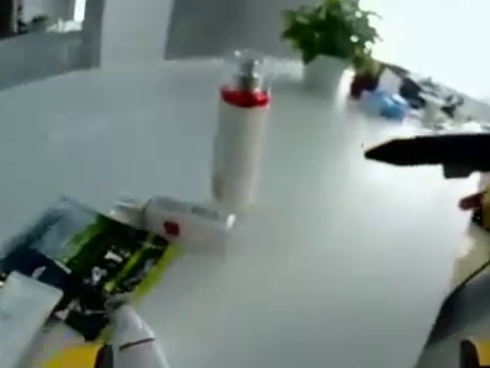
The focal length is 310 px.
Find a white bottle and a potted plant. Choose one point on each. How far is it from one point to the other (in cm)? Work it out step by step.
White bottle: at (245, 102), depth: about 25.7 cm
Potted plant: at (332, 34), depth: about 86.6 cm
Difference in the image plane: about 52.7 cm
Depth difference = 86.6 - 25.7 = 60.9 cm
Total distance = sqrt(difference in the image plane^2 + depth difference^2) = sqrt(52.7^2 + 60.9^2) = 80.5 cm
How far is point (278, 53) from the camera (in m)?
2.541
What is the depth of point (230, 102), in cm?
25.9
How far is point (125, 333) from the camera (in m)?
0.164
